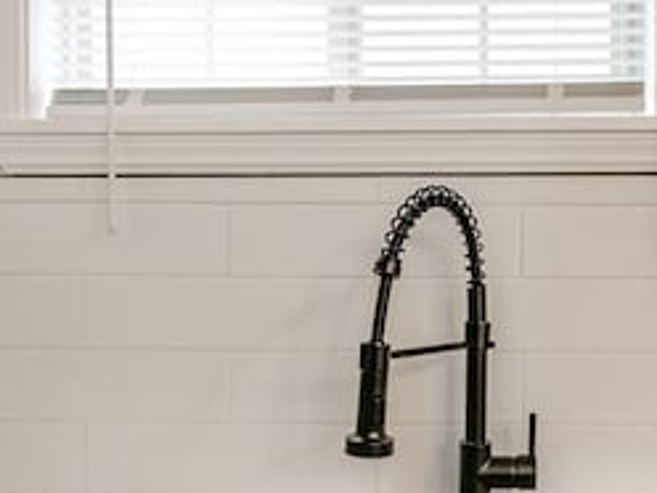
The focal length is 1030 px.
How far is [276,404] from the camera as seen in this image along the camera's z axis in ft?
4.65

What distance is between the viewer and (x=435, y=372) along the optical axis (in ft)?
4.54

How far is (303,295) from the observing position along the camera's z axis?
1416 millimetres

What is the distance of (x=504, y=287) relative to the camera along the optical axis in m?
1.38

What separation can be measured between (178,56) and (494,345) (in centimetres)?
64

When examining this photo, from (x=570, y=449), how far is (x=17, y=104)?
89cm

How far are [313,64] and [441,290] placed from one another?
1.29ft

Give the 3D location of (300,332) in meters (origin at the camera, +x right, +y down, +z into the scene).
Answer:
(-0.04, 0.12, 1.42)

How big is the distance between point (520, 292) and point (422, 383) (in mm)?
180

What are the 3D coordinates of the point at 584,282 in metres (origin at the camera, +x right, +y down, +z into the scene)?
(0.35, 0.05, 1.37)

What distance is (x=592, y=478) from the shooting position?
136 cm

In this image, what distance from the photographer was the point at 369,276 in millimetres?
1402

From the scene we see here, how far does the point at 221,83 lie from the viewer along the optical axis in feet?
5.05

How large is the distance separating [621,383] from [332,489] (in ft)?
1.37

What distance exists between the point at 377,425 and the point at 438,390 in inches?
9.0

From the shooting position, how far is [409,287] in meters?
1.39

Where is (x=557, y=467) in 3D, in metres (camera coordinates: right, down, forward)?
(0.31, 0.30, 1.36)

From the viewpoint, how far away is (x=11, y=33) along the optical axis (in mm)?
1482
